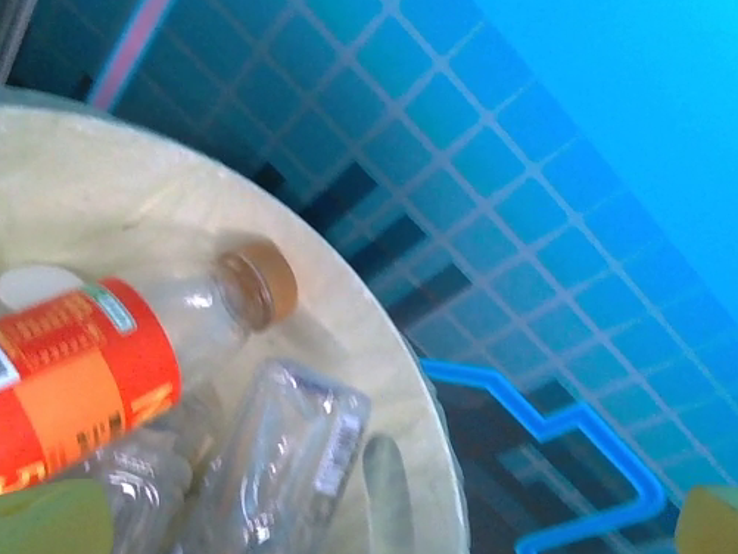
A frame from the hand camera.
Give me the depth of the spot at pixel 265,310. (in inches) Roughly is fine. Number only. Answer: 11
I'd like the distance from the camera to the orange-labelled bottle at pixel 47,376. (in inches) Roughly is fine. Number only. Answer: 7
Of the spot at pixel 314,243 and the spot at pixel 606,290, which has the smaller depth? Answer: spot at pixel 314,243
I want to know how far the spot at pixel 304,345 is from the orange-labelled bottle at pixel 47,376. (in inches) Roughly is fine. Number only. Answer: 5
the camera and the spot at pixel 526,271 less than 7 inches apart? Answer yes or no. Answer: no
